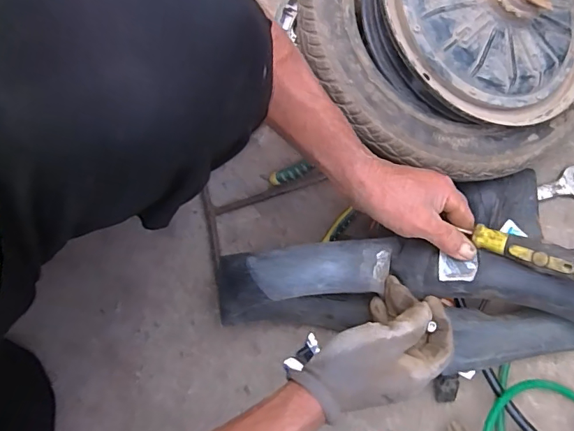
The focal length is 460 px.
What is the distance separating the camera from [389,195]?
40.1cm

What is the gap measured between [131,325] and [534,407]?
0.467 m

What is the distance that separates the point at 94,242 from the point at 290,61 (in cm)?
36.5

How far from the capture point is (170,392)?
0.576 meters

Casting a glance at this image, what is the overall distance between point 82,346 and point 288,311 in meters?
0.260

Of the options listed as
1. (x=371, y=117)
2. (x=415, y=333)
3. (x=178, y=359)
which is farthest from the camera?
(x=178, y=359)

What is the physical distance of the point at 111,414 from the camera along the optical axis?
0.586m

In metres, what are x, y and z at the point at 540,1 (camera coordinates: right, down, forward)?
(0.233, -0.197, 0.372)

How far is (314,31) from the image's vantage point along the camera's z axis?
439 mm

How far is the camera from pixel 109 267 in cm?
61.1

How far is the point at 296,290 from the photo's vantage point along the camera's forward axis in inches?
17.30

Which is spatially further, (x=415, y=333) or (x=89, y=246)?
(x=89, y=246)

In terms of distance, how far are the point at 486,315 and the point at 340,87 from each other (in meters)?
0.267

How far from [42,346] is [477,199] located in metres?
0.540

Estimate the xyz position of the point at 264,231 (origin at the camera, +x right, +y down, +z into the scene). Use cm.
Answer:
(-2.2, 1.6, 58.0)

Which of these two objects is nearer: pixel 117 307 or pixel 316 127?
pixel 316 127

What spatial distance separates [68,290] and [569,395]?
588 mm

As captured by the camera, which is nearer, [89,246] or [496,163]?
[496,163]

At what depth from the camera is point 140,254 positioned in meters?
0.604

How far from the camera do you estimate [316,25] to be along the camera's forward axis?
1.433ft

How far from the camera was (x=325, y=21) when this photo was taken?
0.435 m

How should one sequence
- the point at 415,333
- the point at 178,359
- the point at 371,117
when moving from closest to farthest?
the point at 415,333 → the point at 371,117 → the point at 178,359

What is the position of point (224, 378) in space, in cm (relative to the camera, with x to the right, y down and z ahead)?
(-6.3, 18.0, 56.4)
